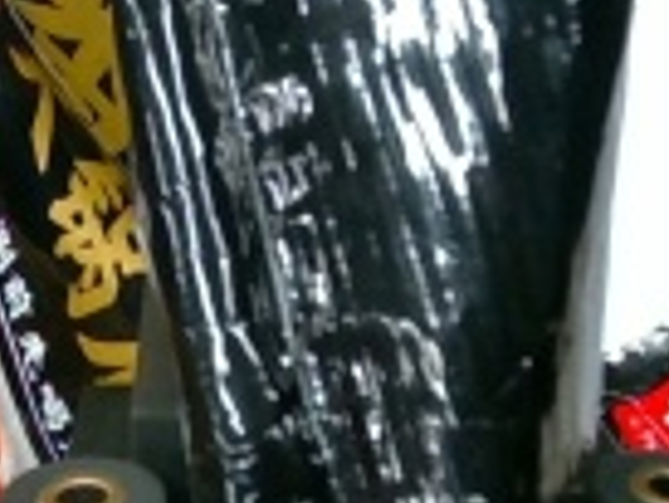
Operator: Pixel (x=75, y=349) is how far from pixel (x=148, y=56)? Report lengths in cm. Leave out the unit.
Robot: 6.0
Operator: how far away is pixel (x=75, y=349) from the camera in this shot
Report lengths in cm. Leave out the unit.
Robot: 12.3
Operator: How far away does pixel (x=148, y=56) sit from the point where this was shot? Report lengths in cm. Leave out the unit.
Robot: 7.0
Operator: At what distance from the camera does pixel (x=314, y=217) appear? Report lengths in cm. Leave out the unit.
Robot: 6.7
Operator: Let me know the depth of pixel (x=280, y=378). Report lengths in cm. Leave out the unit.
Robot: 6.7
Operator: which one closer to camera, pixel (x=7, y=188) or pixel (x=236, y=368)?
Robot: pixel (x=236, y=368)
